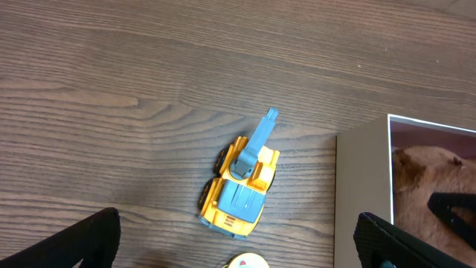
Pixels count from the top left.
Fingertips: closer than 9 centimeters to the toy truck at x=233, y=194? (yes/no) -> no
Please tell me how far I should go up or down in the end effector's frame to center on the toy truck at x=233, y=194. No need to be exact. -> 7 centimeters down
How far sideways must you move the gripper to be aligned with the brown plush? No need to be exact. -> 19 centimeters right
